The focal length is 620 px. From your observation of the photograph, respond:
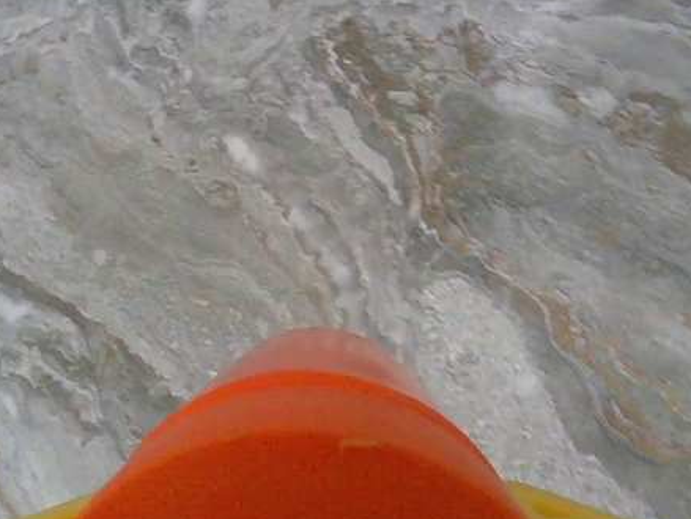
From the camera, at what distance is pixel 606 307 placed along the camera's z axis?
279mm

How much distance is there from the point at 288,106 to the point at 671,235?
0.205 m

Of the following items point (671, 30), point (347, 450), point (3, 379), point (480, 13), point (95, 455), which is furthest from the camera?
point (3, 379)

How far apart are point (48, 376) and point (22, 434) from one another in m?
0.042

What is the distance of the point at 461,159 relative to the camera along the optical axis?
12.40 inches

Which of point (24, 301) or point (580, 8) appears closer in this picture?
point (580, 8)

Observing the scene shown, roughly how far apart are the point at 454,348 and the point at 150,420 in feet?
0.584

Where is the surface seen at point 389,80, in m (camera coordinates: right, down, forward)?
(0.023, -0.096, 0.337)

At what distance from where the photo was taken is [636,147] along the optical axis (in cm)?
28.9

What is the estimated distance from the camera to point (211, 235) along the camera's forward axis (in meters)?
0.355

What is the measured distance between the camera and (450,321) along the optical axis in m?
0.300

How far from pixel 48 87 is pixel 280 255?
0.232 metres

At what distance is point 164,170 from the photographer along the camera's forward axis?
0.376m

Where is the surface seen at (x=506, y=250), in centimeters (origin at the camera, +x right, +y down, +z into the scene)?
(7.5, -0.4, 29.8)

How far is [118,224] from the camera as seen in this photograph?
14.95 inches

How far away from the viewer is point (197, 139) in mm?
373

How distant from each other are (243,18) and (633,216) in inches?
9.81

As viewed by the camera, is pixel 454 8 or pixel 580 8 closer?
pixel 580 8

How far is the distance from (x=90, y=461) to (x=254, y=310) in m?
0.139

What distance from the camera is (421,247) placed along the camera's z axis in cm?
31.2

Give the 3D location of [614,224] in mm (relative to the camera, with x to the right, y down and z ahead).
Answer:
(119, -15, 285)

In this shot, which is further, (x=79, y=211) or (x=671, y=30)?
(x=79, y=211)

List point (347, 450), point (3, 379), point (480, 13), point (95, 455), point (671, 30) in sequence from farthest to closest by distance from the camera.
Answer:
point (3, 379) > point (95, 455) > point (480, 13) > point (671, 30) > point (347, 450)
